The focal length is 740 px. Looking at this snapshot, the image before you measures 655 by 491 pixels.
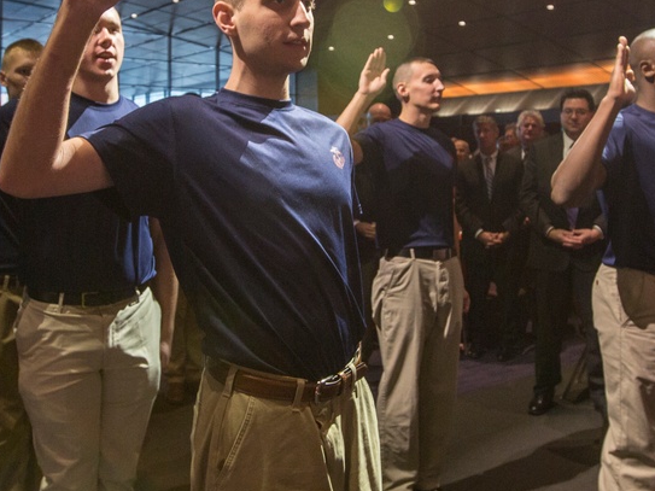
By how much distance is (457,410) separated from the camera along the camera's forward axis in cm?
450

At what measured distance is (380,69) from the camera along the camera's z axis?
263 cm

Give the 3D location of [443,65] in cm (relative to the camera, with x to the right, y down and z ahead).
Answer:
(281, -432, 1769)

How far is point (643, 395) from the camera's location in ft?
7.10

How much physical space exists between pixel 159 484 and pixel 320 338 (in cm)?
229

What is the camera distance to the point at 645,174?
2252 mm

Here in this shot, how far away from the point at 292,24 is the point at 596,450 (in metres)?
3.14

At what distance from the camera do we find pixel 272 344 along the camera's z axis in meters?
1.35

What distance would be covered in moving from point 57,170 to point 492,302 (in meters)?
5.50

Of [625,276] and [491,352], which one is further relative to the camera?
[491,352]

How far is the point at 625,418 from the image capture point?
7.21ft

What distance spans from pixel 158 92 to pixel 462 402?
60.0ft

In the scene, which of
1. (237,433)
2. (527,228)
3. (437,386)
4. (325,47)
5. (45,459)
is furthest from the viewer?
(325,47)

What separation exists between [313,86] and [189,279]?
57.8 ft

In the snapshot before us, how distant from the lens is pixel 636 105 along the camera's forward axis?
7.77 ft

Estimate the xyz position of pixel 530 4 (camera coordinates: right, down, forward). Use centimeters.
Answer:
(341, -405, 1224)

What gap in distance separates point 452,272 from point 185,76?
62.1 ft

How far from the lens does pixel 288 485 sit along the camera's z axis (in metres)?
1.33

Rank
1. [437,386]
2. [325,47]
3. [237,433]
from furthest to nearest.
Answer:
[325,47]
[437,386]
[237,433]

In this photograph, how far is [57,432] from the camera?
2060 mm

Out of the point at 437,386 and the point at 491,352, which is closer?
the point at 437,386

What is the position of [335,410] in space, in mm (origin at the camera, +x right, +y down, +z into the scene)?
(18, 319, 1417)
